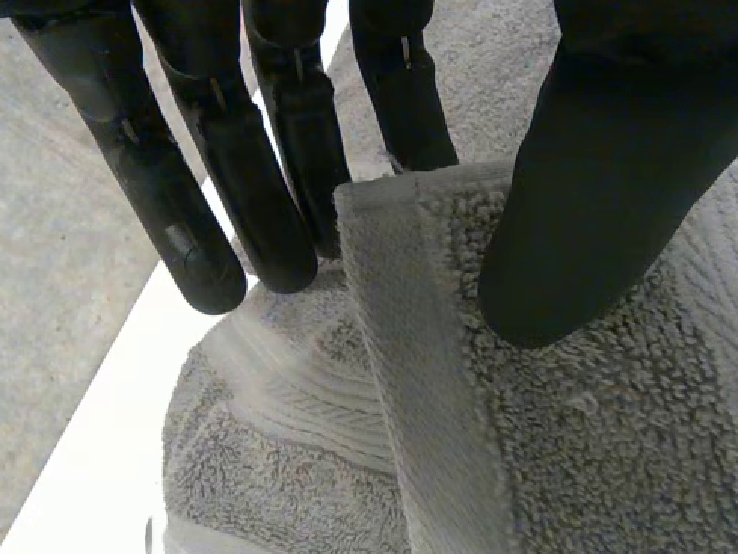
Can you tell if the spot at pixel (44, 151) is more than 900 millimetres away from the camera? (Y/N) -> N
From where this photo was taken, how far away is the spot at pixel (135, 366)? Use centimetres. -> The camera is 52.5 centimetres from the spot at pixel (135, 366).
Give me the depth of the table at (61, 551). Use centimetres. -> It's about 42.2 centimetres away.
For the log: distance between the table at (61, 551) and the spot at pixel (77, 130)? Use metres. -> Just about 0.380 metres.
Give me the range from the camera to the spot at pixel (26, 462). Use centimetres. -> The depth is 53.1 centimetres.
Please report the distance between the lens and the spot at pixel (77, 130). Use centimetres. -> It's 58.1 centimetres away.
